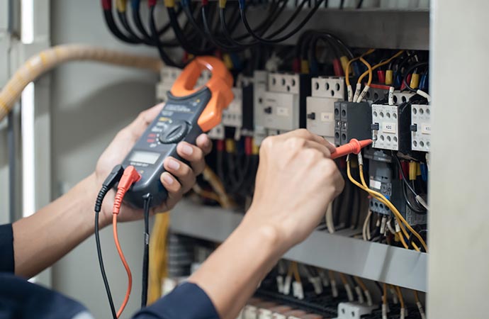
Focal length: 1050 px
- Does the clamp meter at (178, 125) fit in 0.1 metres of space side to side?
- Yes
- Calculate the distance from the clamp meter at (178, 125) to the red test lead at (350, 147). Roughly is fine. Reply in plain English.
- Somewhere around 0.3 metres.
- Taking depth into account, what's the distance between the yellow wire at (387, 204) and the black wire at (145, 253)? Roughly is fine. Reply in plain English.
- ~0.3 metres
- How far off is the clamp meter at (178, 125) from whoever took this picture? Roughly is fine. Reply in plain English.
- Its depth is about 1.5 metres.
